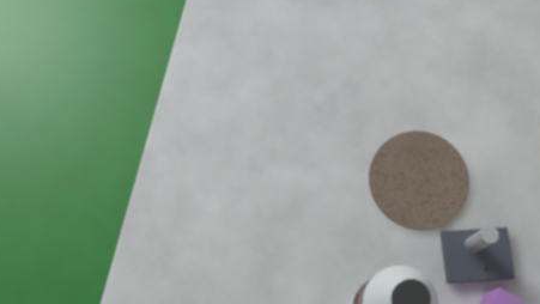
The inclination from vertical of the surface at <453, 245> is 90 deg.
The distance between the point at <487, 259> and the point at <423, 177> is 100 mm.
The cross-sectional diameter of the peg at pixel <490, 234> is 16 mm.
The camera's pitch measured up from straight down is 14 deg.
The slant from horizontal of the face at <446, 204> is 0 deg.
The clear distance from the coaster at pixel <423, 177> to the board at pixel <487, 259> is 6 mm.
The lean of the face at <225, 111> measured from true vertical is 90 deg.
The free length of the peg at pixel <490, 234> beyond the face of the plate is 64 mm.
